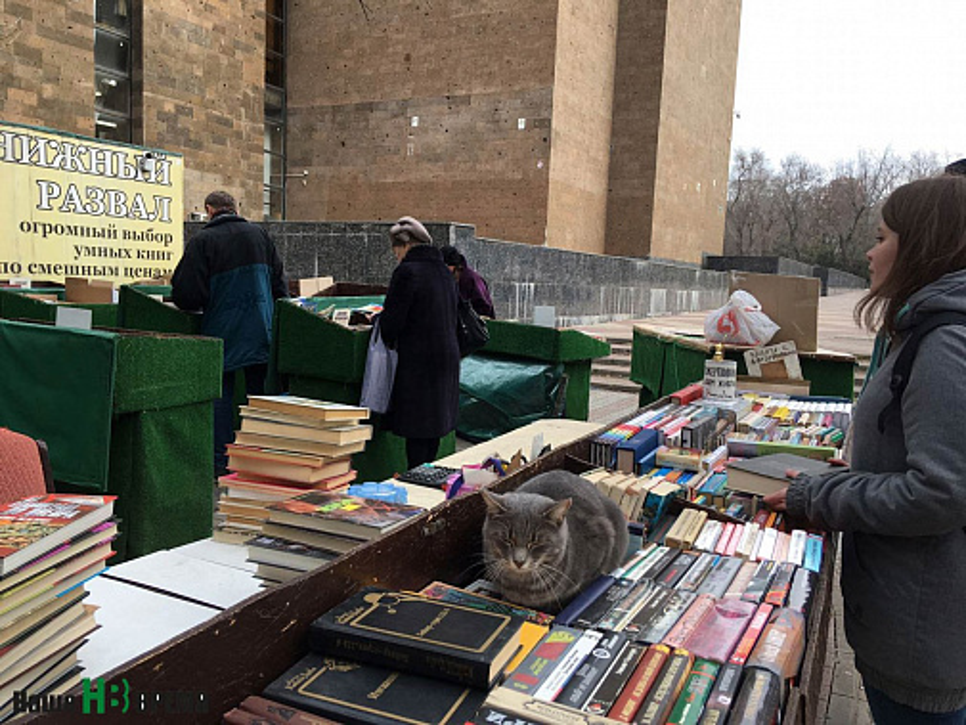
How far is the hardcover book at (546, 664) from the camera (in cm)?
155.0
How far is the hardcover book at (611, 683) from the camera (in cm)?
149.9
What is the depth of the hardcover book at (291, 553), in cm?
202.5
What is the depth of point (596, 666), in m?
1.532
